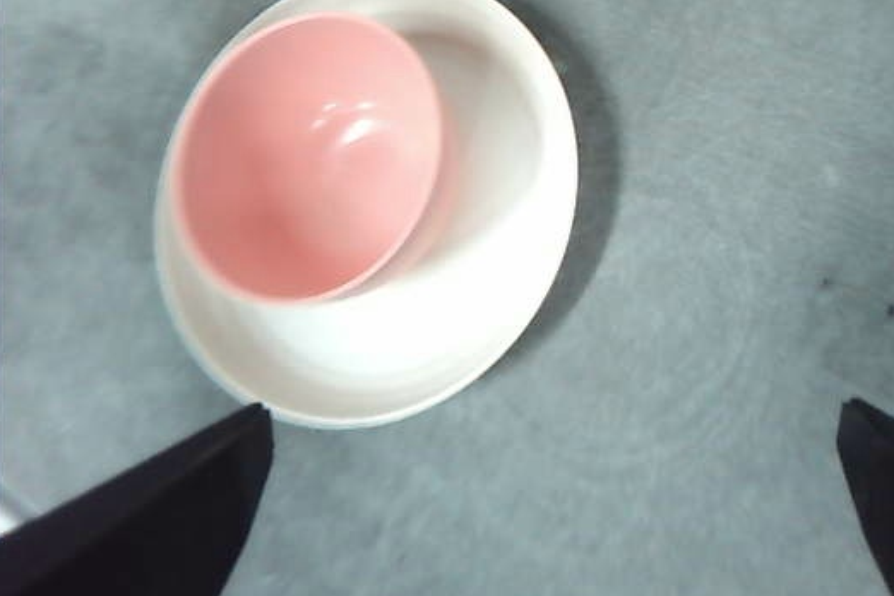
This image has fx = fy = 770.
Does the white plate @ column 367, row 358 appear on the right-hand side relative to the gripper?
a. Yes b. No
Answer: b
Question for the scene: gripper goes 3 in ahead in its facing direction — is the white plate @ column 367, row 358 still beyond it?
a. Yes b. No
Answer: a
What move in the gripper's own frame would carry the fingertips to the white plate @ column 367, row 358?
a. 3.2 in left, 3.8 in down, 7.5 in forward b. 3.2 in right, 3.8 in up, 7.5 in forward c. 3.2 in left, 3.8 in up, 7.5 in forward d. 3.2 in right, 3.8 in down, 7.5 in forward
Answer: a
